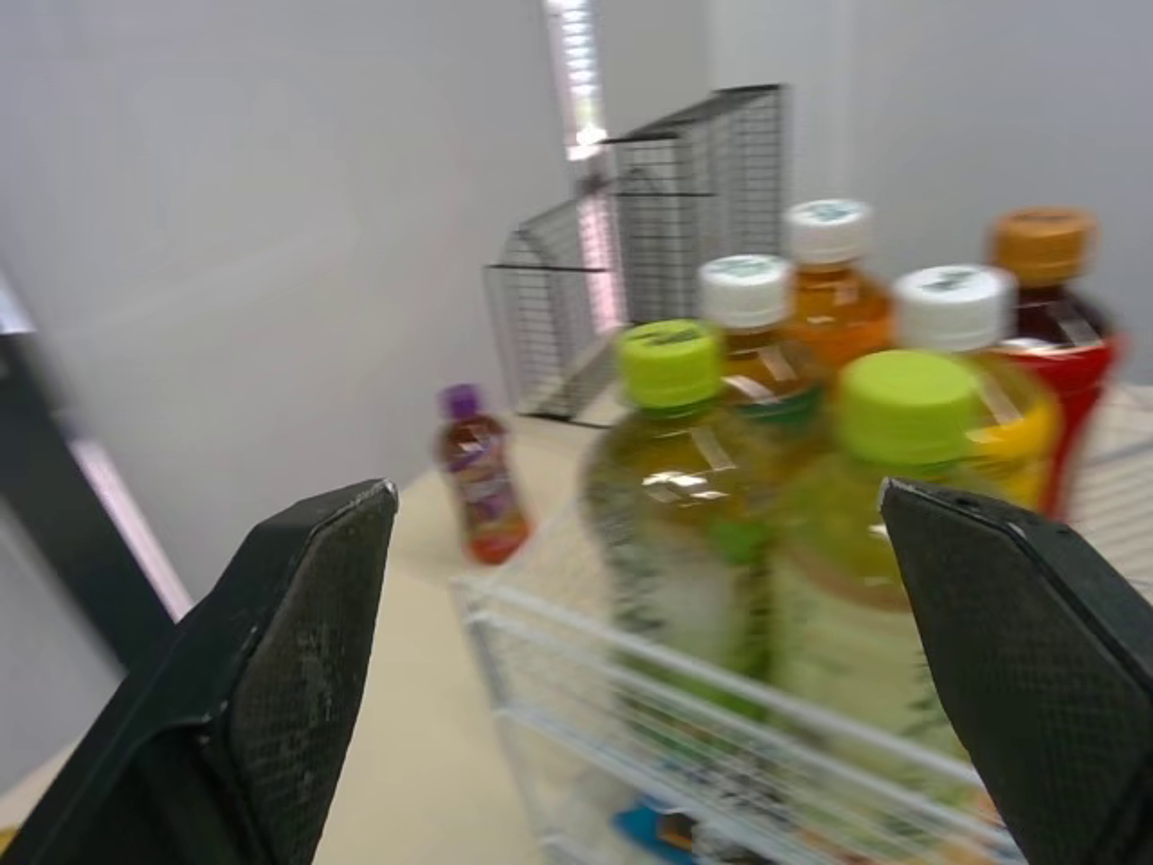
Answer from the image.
Prompt: Would the lime cap seen at x=671, y=359 make it through a 5.4cm-wide passage?
a. No
b. Yes
Response: b. Yes

Prompt: Give your best guess for how wide the white bottle cap seen at x=746, y=289 is. Round it.
Response: 3cm.

Prompt: In this picture, how far from the camera is the yellow bottle seen at x=955, y=307?
a. 20cm
b. 9cm
c. 4cm
d. 2cm
Response: a. 20cm

